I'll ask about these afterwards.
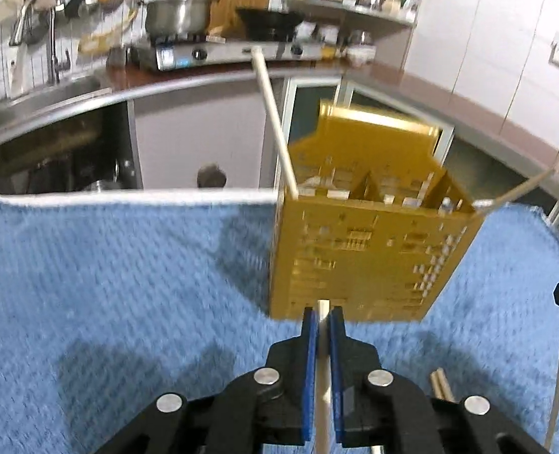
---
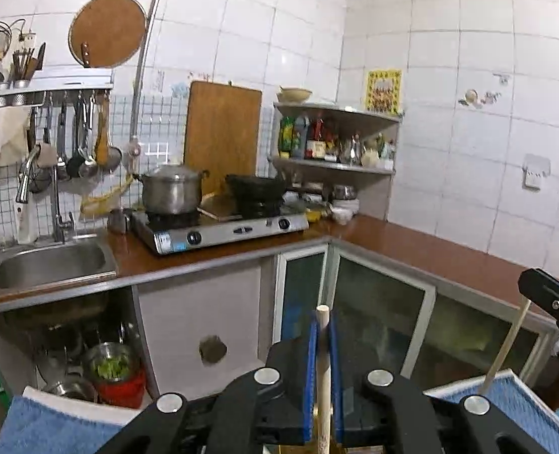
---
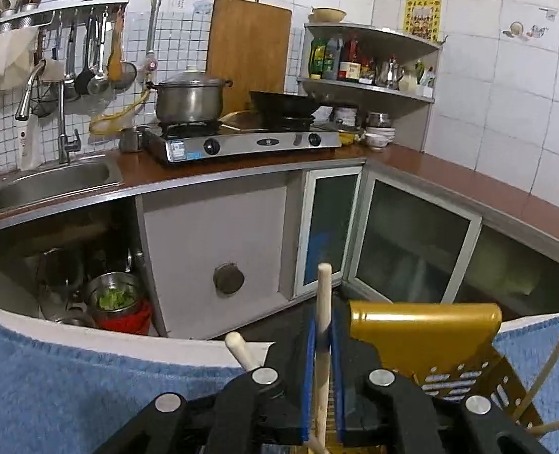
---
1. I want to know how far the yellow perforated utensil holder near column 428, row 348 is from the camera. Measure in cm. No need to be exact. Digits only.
16
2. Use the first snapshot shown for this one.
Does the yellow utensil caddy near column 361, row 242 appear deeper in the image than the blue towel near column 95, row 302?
No
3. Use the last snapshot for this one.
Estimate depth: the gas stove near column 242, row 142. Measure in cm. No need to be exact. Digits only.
98
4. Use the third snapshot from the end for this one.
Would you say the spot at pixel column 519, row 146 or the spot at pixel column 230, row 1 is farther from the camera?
spot at pixel column 230, row 1
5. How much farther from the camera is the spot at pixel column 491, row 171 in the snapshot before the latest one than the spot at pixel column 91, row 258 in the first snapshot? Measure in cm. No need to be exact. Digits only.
100
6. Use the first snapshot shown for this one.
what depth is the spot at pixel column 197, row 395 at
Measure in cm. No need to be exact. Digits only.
20
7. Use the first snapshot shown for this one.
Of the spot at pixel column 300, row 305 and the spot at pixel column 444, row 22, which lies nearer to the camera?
spot at pixel column 300, row 305
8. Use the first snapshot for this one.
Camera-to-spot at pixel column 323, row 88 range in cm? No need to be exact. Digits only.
121
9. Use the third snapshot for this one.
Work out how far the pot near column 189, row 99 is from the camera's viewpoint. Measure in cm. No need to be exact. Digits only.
93
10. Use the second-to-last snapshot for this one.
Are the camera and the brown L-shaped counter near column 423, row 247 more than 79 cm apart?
Yes
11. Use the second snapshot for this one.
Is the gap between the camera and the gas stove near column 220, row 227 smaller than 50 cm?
No
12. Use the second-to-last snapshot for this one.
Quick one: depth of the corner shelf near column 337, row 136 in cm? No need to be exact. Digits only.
178
